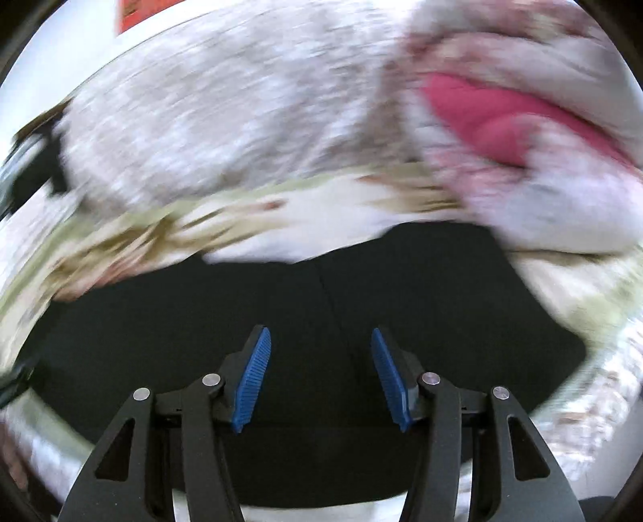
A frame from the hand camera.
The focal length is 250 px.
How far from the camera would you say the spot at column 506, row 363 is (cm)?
10.2 centimeters

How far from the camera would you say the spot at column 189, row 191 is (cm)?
46.0 centimeters

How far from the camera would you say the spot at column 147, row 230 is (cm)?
37.5 centimeters

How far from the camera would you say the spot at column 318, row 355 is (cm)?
14.7 centimeters

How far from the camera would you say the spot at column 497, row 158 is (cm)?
25.1 centimeters

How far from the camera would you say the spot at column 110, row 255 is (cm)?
33.4 centimeters

